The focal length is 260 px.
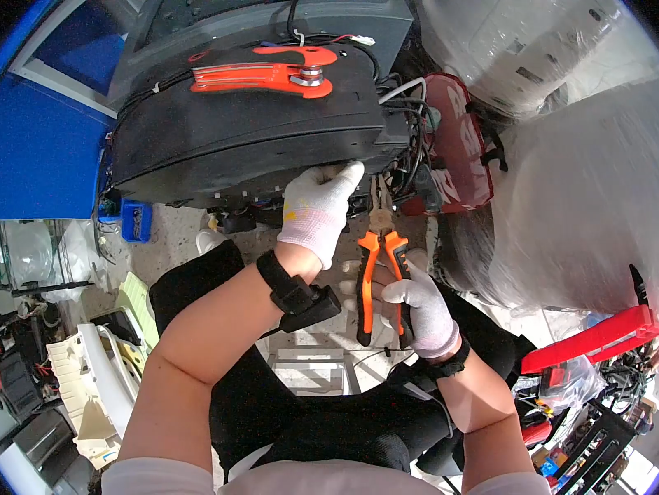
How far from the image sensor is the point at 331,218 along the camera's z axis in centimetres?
23.8

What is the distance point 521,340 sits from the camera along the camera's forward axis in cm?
40.6

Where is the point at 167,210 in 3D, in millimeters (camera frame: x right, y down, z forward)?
(-557, -134, 748)

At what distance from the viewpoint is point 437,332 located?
0.243 m

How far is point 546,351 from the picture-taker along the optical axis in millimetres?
309

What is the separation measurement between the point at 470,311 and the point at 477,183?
0.288m

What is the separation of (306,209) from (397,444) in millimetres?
413

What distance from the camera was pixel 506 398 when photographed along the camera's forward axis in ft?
0.832

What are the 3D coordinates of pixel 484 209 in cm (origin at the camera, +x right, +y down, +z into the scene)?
(37.0, -9.5, 52.4)

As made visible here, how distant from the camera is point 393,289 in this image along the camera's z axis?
256mm

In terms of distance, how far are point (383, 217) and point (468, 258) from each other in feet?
1.564

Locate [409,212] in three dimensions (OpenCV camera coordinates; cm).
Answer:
(26.4, -11.8, 81.1)

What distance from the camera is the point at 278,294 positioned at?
232 mm

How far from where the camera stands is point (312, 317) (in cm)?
27.3

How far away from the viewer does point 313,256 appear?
0.237m

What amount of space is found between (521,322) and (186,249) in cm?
137.9
